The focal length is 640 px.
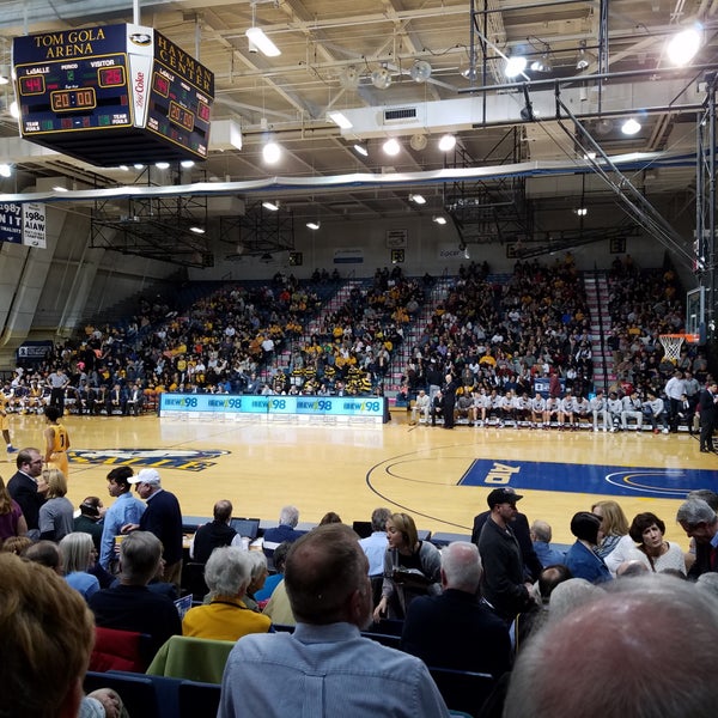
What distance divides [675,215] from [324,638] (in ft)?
86.5

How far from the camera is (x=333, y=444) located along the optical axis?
14891mm

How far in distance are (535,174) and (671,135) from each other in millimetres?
3689

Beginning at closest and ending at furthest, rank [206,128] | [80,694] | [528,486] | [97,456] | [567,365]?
[80,694], [206,128], [528,486], [97,456], [567,365]

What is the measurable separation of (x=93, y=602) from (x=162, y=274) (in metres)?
31.1

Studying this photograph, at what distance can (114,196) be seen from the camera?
589 inches

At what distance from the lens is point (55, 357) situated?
25.0 m

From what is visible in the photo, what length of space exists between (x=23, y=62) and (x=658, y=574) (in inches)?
341

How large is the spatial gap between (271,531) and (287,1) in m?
8.54

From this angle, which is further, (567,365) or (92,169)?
(567,365)

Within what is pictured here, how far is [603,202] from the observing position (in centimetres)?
2448

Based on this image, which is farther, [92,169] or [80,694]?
[92,169]

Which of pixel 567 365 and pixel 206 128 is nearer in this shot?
pixel 206 128

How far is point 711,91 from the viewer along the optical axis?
25.4 feet

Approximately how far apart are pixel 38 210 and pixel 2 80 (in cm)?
970

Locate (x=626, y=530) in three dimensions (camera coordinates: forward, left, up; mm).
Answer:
(5008, -2088, -1341)

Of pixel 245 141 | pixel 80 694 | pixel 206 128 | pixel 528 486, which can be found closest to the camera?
pixel 80 694

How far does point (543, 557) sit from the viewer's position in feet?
17.2

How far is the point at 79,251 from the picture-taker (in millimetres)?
26562

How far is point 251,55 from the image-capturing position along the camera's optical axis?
12.5 meters

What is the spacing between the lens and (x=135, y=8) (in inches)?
320

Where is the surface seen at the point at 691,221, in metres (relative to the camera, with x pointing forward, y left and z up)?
(23.52, -12.17, 5.02)

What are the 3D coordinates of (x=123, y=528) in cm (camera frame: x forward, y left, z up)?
(517, 189, -136)
